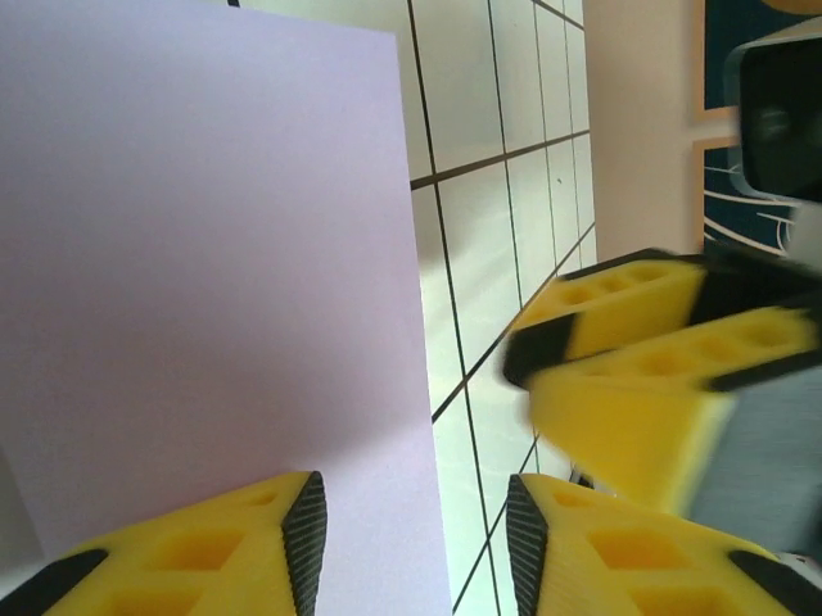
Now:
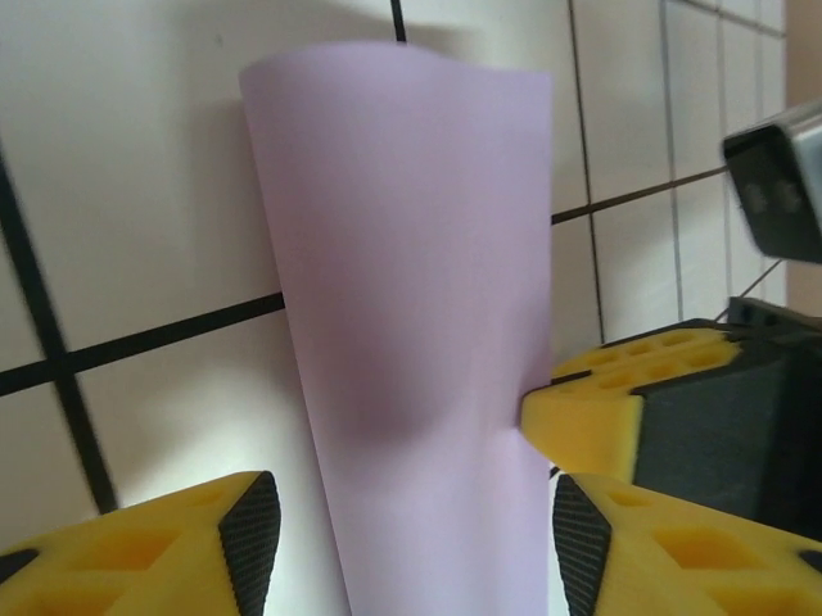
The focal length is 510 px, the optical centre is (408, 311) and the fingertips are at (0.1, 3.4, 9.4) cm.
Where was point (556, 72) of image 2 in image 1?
[400, 36]
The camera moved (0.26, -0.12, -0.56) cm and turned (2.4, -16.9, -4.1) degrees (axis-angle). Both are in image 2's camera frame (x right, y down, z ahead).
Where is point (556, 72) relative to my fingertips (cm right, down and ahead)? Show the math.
Match in image 1: (400, 36)
Lens distortion: small, but the shift is too small to rely on once the turn is undone
Depth ≈ 19.7 cm
Right of the camera = (x - centre x) · depth / focal length = (556 - 408) · 19.7 / 510 = 5.7 cm
Down from the camera = (y - centre y) · depth / focal length = (72 - 311) · 19.7 / 510 = -9.2 cm
Offset = (right, down, depth) - fingertips = (5.7, -9.2, 19.7) - (0.1, 3.4, 9.4) = (5.6, -12.6, 10.3) cm
Between the fingers? no
